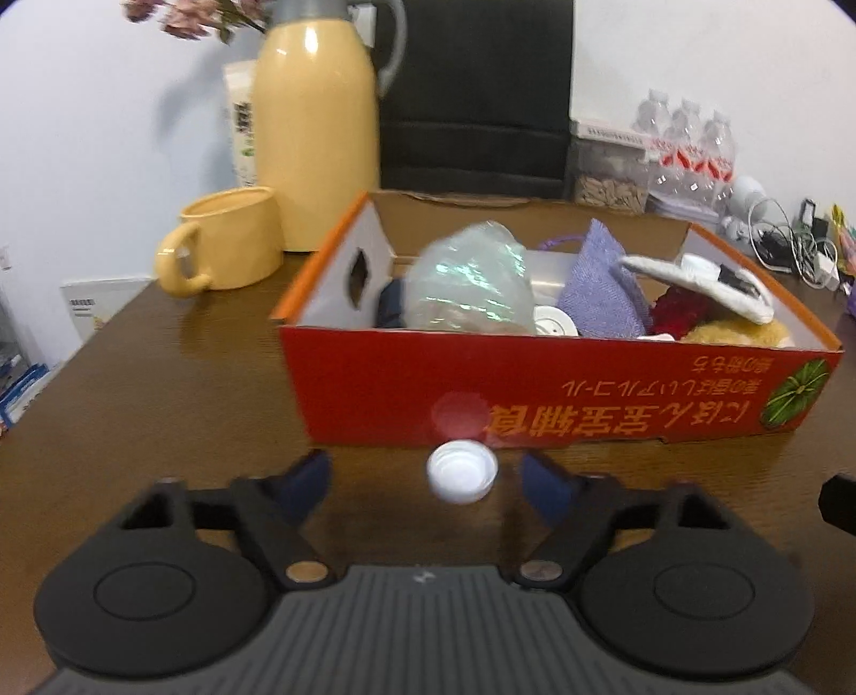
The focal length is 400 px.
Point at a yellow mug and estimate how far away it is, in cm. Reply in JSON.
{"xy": [225, 249], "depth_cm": 31.3}
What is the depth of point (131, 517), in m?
0.068
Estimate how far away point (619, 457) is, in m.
0.185
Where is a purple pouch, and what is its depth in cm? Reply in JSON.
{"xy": [605, 292], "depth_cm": 24.7}
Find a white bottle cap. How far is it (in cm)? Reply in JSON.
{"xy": [461, 477], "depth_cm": 16.7}
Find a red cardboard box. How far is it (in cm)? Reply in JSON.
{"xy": [535, 396], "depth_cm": 16.4}
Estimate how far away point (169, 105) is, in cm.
51.7
